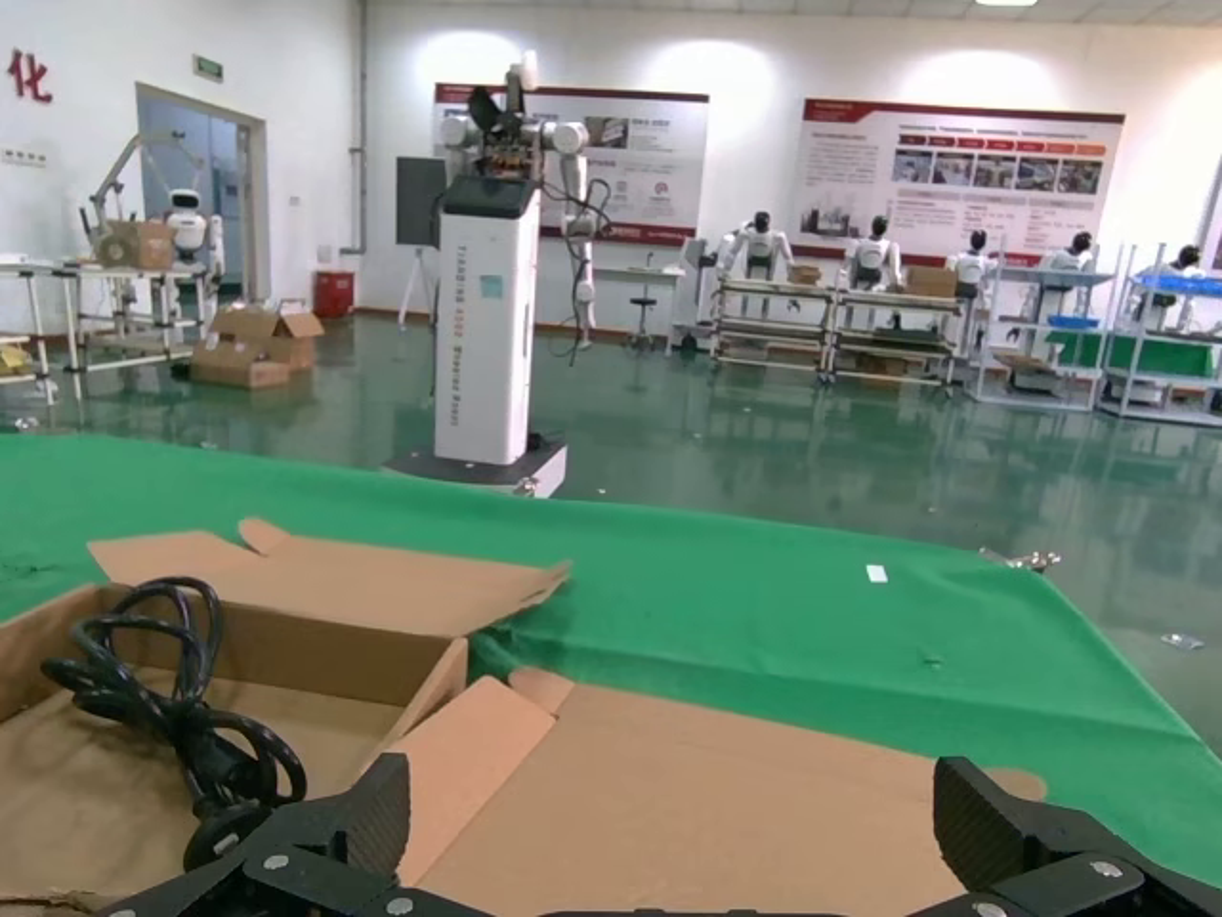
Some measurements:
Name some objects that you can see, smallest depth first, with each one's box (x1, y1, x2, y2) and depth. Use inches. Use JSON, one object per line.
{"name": "black power cable", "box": [42, 577, 307, 869], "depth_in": 13.3}
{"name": "open cardboard box", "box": [390, 671, 962, 917], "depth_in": 14.6}
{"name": "open cardboard box", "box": [0, 520, 565, 917], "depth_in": 17.8}
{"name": "white humanoid robot", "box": [388, 53, 607, 497], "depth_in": 100.8}
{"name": "metal frame workbench", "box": [0, 262, 69, 407], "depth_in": 151.1}
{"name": "white humanoid robot", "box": [1130, 245, 1205, 332], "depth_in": 213.8}
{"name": "green exit sign", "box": [193, 55, 223, 82], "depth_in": 215.3}
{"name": "white humanoid robot", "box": [945, 229, 997, 355], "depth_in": 235.3}
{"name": "white humanoid robot", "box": [1022, 231, 1096, 321], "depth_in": 239.3}
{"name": "wall poster board", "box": [787, 99, 1125, 264], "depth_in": 243.3}
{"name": "white humanoid robot", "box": [838, 216, 901, 292], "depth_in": 243.5}
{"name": "white humanoid robot", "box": [718, 212, 794, 319], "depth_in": 252.0}
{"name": "wall poster board", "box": [433, 84, 708, 246], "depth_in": 258.9}
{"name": "red box", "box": [313, 271, 355, 319], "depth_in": 269.7}

